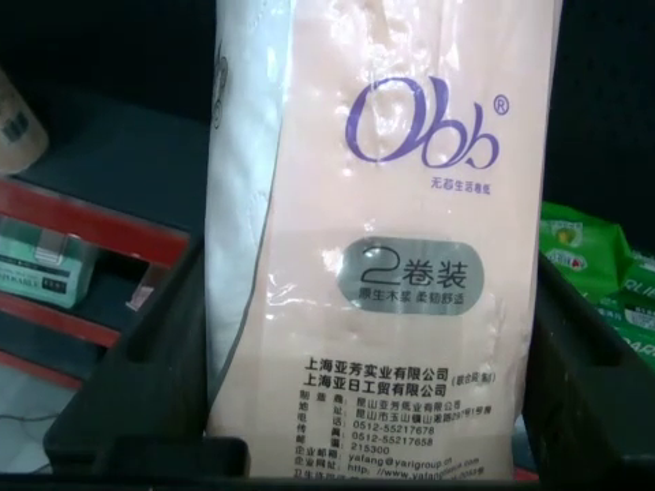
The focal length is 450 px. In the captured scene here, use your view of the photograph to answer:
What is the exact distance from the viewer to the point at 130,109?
0.49 meters

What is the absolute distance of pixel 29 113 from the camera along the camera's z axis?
0.42 metres

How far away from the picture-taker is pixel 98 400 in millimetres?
73

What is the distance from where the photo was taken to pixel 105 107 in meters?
0.49

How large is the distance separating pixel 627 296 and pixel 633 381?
1.201 ft

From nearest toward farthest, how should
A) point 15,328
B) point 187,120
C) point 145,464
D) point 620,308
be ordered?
point 145,464 < point 620,308 < point 187,120 < point 15,328

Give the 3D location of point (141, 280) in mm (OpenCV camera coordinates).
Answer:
(-347, 65, 829)

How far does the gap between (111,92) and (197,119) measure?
102 mm

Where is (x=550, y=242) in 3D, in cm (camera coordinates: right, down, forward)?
(16.0, -0.2, 32.3)

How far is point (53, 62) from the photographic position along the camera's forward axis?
490mm

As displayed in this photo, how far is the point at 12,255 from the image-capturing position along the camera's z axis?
0.77 metres

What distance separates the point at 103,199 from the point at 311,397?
0.41 metres

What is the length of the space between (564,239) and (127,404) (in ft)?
1.06

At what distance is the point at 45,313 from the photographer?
2.565 ft

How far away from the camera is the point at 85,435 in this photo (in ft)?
0.22

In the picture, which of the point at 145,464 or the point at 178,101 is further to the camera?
the point at 178,101

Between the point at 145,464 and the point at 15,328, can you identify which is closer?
the point at 145,464

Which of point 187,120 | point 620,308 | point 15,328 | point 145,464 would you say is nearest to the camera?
point 145,464

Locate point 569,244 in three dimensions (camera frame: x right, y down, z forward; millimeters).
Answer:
(172, 0, 320)

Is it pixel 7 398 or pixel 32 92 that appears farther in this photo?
pixel 7 398

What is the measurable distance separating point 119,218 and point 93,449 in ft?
1.30

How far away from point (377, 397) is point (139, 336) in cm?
4.7

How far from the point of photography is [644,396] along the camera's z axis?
75 millimetres
